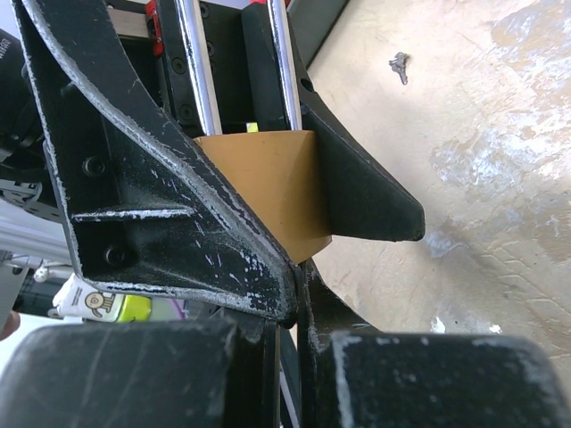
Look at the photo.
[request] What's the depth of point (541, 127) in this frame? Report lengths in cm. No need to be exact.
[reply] Approximately 17 centimeters.
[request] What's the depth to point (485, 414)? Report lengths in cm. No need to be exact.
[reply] Approximately 3 centimeters.
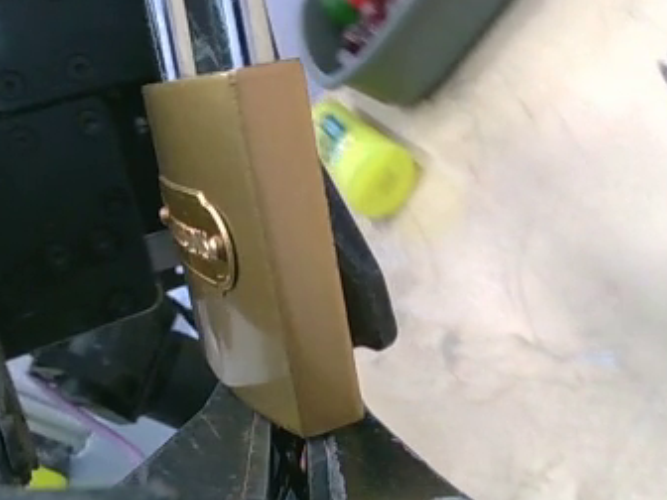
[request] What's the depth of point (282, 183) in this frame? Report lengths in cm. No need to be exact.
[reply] Approximately 9 centimeters.
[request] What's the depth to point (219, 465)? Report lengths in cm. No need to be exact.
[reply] Approximately 9 centimeters.
